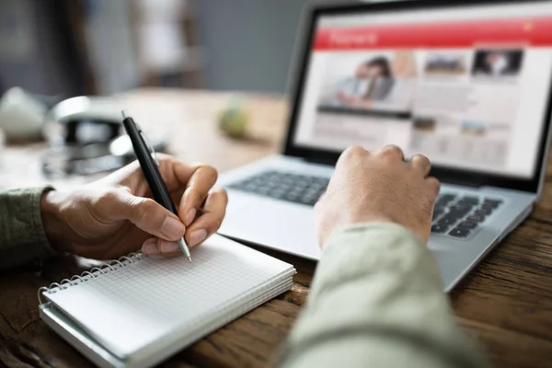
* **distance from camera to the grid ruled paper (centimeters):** 49.2
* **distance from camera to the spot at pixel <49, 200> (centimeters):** 58.1
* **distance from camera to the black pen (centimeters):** 56.6
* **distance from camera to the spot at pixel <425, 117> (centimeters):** 69.3
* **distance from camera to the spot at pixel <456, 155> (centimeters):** 66.9
